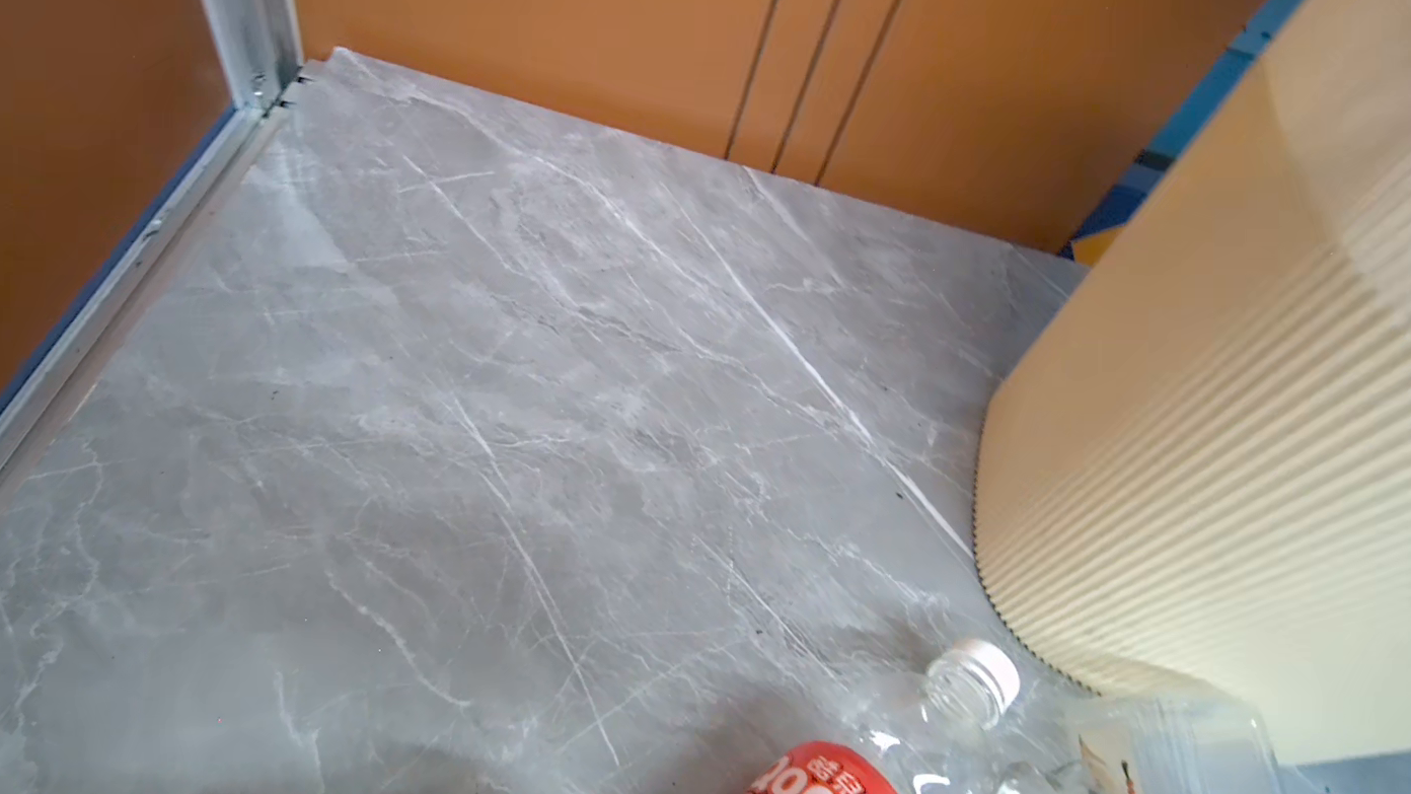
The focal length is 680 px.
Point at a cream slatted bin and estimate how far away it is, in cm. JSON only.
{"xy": [1307, 500], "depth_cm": 22.3}
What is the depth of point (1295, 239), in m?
0.215
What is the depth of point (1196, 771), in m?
0.267
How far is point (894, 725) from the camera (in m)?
0.312
